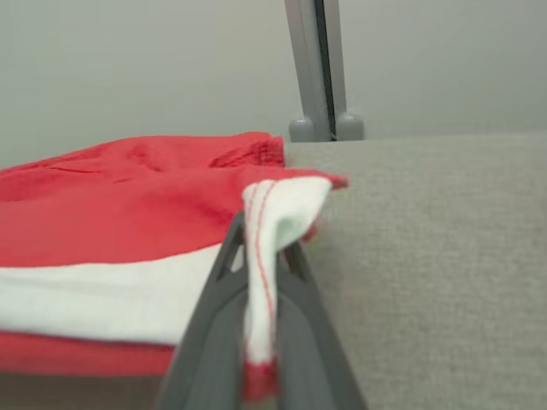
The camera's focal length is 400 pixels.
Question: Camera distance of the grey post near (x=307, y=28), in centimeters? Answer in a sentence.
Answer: It's about 52cm away.

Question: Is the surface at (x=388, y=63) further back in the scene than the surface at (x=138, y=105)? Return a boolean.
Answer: False

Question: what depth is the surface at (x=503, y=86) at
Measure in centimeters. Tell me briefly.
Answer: Somewhere near 50cm.

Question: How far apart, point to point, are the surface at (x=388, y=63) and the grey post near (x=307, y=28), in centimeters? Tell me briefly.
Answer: ~12cm

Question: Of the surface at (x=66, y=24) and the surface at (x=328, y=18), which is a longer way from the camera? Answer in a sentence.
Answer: The surface at (x=66, y=24) is the farther one.

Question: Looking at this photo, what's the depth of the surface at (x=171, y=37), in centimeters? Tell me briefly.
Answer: Roughly 56cm.

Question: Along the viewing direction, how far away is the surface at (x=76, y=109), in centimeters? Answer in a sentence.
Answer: I'd say 69cm.

